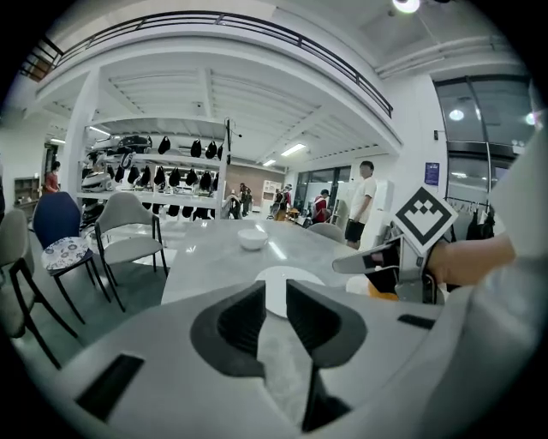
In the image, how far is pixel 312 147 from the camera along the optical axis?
12.540 feet

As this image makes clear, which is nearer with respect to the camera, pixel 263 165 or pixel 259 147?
pixel 259 147

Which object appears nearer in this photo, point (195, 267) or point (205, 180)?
point (195, 267)

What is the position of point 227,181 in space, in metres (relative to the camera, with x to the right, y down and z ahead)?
(-2.051, -1.603, 5.279)

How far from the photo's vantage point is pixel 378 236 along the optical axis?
7.314ft

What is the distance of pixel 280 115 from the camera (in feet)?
7.668

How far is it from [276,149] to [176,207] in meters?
3.669

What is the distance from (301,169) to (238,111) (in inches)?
152.44

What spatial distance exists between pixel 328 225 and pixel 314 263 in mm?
432

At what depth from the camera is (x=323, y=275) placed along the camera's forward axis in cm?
32.0

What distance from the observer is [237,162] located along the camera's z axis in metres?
5.121

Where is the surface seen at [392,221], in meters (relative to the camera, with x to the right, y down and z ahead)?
(2.472, 0.069, 2.158)

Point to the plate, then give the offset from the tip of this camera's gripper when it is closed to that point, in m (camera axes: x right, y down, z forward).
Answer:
(291, 274), offset (0.033, 0.086, 0.192)

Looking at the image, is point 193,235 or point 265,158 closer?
point 193,235

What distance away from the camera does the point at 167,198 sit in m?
1.084

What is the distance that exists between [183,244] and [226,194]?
18.236 ft

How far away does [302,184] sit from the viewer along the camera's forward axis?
17.904 ft

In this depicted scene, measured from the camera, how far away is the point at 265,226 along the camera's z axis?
745 millimetres
